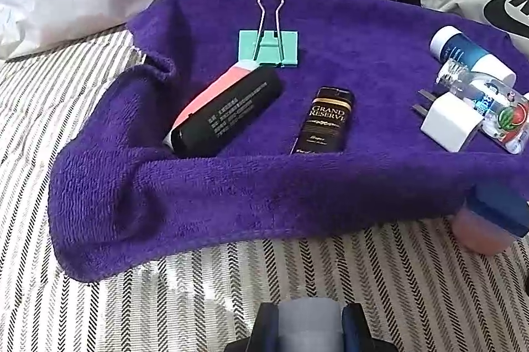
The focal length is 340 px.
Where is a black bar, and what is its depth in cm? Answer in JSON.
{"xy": [326, 120], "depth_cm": 17.8}
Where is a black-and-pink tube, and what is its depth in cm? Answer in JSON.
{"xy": [226, 112], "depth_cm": 16.5}
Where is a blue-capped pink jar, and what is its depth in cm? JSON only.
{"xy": [495, 214], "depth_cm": 13.9}
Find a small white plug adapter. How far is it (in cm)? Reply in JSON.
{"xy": [308, 341], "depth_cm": 10.6}
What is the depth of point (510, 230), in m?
0.140
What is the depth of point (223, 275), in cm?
13.9
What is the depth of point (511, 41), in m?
0.280
